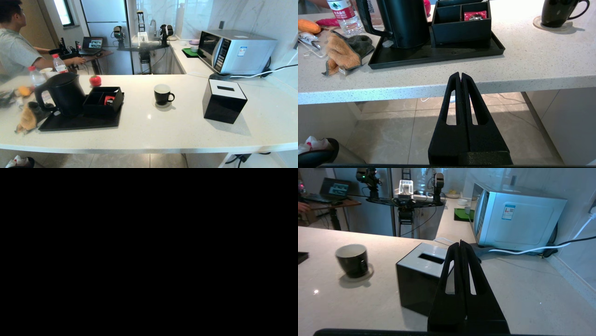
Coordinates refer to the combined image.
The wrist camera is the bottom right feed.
**What is the real-world size of the cup at (352, 260) at its longest (inches)? Just the number.**
4.8

**The cup at (352, 260) is how far from the camera (inches)? Just the number.**
18.4

